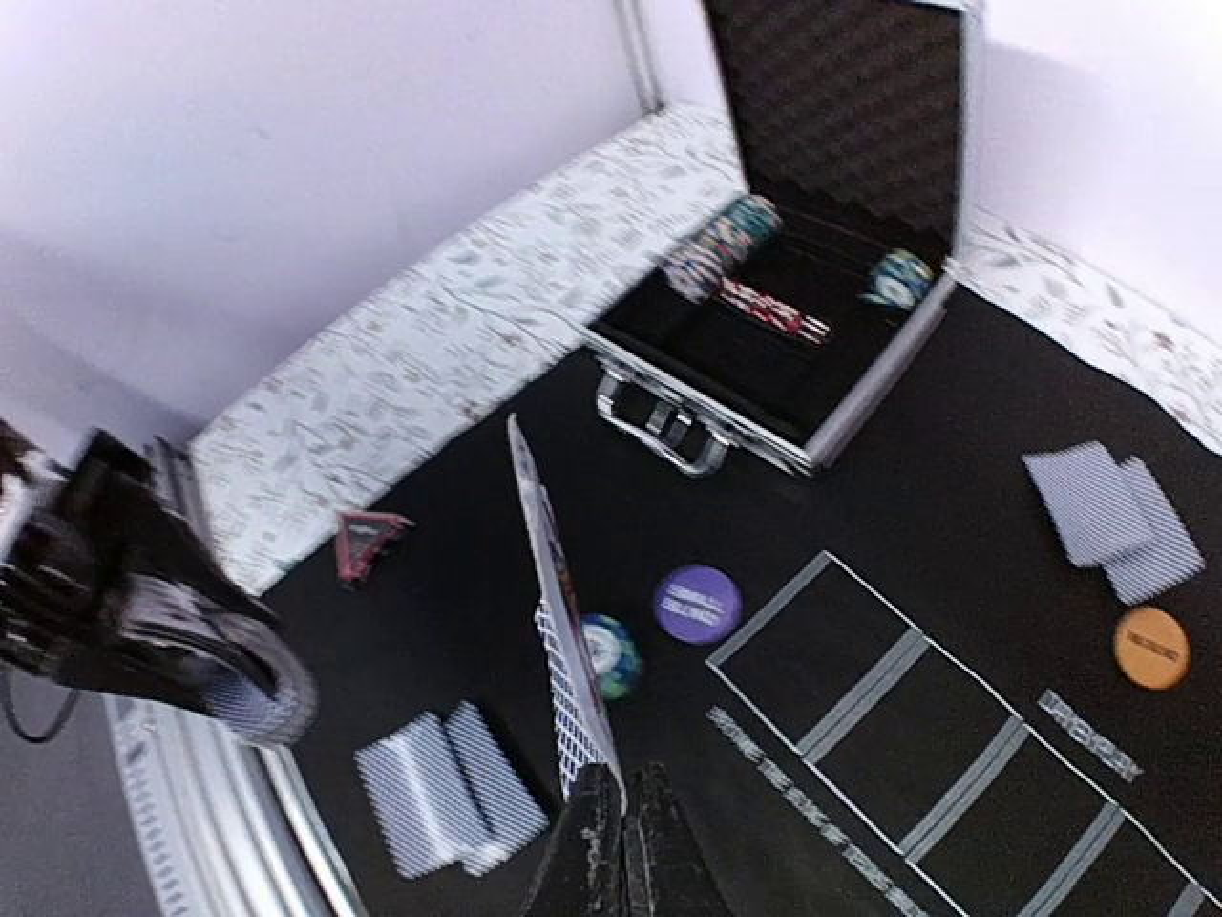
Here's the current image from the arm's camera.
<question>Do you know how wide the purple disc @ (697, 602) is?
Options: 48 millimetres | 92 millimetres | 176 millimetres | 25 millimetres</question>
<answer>48 millimetres</answer>
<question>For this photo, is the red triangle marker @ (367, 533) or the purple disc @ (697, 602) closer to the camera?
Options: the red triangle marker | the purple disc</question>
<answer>the purple disc</answer>
